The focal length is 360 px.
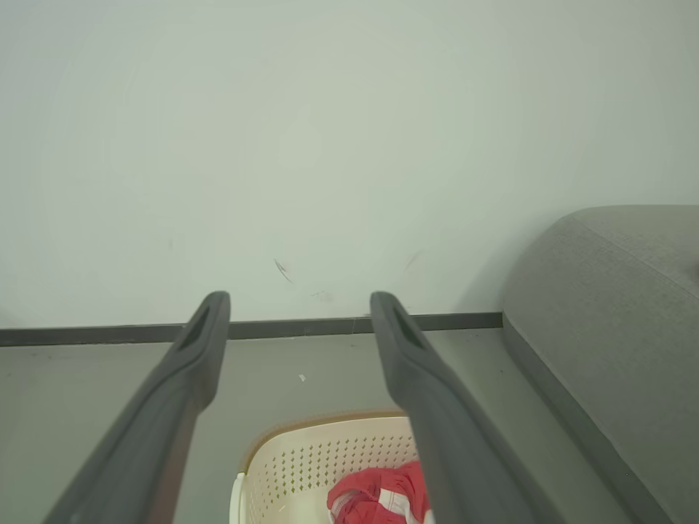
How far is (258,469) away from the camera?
0.414 meters

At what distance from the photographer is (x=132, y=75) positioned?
0.456 meters

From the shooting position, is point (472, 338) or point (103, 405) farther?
point (472, 338)

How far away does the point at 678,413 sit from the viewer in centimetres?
44.0

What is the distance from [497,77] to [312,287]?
0.478 meters

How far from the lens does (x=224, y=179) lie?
0.565 meters

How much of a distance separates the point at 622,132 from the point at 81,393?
1.051 m

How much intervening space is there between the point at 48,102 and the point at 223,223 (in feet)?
1.017

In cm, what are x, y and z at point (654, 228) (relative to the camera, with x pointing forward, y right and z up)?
(55.5, 44.3, 5.0)

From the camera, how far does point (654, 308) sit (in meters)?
0.482

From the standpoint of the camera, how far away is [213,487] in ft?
1.623

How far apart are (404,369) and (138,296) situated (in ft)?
2.340

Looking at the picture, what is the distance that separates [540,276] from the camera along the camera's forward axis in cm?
65.8

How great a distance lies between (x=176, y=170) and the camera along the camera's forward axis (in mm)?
541

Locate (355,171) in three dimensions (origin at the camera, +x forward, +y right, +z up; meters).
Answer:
(0.602, 0.010, 0.153)

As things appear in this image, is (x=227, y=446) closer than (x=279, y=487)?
No

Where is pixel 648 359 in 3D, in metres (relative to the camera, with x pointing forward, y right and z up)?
(0.478, 0.373, -0.123)

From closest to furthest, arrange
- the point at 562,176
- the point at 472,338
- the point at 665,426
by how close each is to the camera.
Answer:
the point at 665,426 < the point at 562,176 < the point at 472,338

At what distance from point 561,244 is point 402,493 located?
461mm

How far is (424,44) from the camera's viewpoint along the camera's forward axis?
51.1 centimetres

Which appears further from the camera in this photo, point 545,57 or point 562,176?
point 562,176

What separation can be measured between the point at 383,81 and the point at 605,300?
17.67 inches

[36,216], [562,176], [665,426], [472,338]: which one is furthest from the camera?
[472,338]
